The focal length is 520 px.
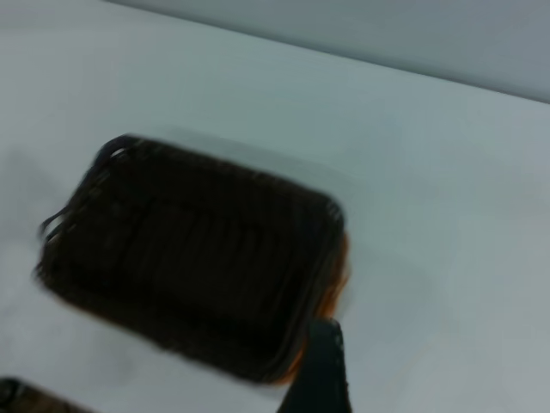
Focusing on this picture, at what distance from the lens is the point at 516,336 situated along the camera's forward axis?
22.84 inches

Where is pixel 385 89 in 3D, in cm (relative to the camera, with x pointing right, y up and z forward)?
(16.2, 17.1, 74.1)

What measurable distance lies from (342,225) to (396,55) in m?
0.360

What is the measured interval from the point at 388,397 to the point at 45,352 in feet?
1.356

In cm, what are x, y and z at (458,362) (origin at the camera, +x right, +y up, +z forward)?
(20.6, -16.6, 57.7)

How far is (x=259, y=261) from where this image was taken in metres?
0.628

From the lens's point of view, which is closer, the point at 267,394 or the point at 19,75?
the point at 267,394

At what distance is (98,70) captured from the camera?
0.817 metres

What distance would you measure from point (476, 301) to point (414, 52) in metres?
0.353

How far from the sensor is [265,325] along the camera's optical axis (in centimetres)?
59.3

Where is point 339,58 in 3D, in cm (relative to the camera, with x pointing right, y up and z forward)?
(10.3, 22.7, 78.1)

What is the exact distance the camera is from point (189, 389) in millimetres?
607

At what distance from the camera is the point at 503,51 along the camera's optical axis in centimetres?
67.2

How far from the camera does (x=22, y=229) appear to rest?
72.4cm

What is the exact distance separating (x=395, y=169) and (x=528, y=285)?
207 mm

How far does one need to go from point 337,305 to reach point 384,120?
26.5 cm

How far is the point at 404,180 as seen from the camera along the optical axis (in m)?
0.675

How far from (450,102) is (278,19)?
279 millimetres

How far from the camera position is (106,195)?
626 millimetres

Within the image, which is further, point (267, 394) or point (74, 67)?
point (74, 67)
